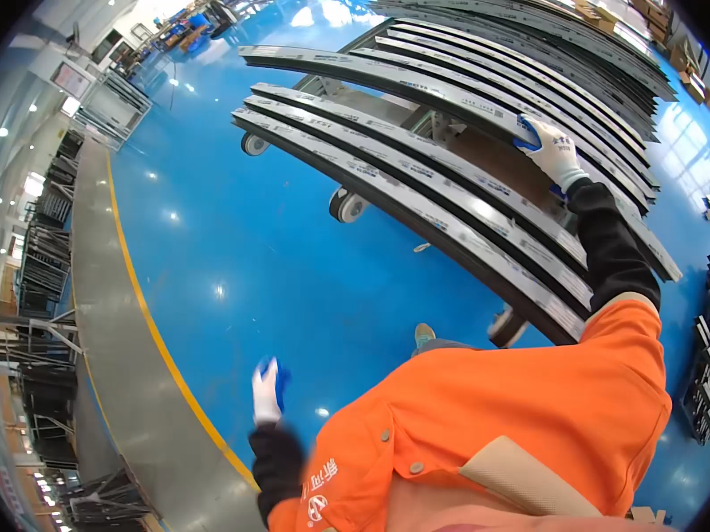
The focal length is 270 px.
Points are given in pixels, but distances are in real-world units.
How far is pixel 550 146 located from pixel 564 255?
0.22 metres

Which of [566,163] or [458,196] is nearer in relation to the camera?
[566,163]

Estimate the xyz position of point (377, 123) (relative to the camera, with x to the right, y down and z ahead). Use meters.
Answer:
(0.055, -0.352, 0.603)

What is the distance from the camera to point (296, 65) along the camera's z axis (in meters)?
0.48

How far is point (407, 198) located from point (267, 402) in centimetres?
49.0

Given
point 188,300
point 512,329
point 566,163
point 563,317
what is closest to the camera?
point 566,163

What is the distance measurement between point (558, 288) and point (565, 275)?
1.14 inches

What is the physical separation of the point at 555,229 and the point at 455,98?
0.32 m

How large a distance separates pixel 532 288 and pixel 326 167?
20.97 inches

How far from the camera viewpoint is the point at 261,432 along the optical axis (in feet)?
1.37

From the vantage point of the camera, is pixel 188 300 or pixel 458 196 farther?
pixel 188 300

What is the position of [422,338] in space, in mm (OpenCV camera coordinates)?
(327, 351, 1252)

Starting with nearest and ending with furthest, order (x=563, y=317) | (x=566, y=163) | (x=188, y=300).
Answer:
(x=566, y=163)
(x=563, y=317)
(x=188, y=300)

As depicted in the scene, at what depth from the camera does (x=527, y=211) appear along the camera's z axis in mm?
455

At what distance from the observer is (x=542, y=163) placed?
348 millimetres

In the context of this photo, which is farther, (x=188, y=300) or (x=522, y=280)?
(x=188, y=300)

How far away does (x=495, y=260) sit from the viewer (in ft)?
1.51

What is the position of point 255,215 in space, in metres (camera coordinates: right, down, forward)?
(-0.721, -0.373, 1.870)

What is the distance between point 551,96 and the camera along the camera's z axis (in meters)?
0.49

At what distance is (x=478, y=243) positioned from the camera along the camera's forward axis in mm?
476

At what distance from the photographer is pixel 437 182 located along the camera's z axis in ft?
1.73

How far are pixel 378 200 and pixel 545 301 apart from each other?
0.40 m

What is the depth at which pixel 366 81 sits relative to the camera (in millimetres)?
450
